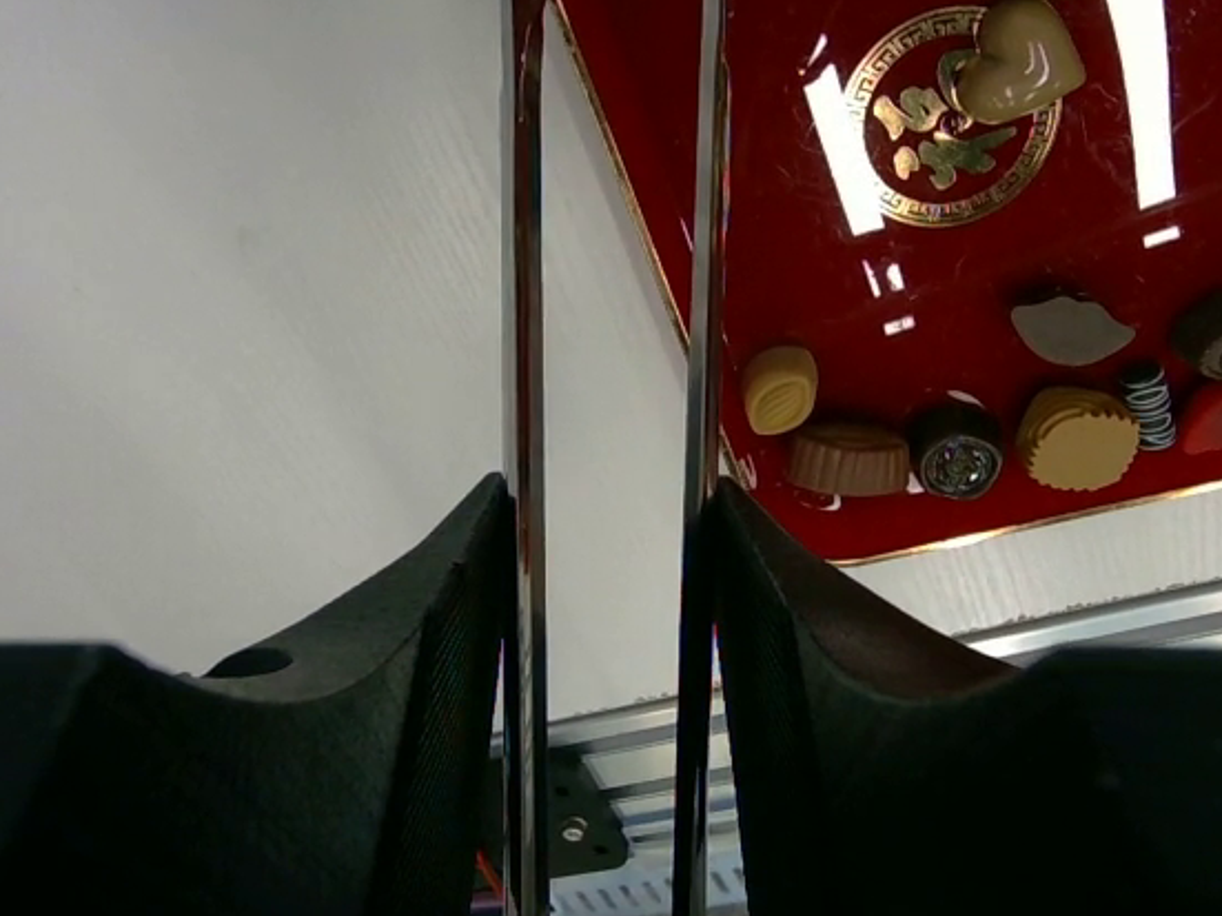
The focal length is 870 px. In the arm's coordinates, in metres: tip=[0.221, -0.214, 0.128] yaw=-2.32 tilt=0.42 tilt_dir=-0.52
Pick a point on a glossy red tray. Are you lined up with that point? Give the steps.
Glossy red tray: at (1174, 189)
Spot straight below the gripper: (652, 276)
Gap right in the image: about 0.135 m
Gap up in the image: about 0.031 m
Image right, in the arm's axes = (cos(yaw), sin(yaw)) = (cos(-2.32), sin(-2.32)) = (-0.681, -0.732)
Image up, in the arm's axes = (-sin(yaw), cos(yaw)) = (0.732, -0.681)
Move = gap right * image right + gap up * image up = 0.135 * (-0.681, -0.732) + 0.031 * (0.732, -0.681) = (-0.069, -0.120) m
New position = tip + move = (0.221, -0.214) + (-0.069, -0.120) = (0.152, -0.334) m
Distance to move = sqrt((-0.069)^2 + (-0.120)^2) = 0.138 m
Lined up (within 0.02 m)? 0.138 >= 0.02, so no
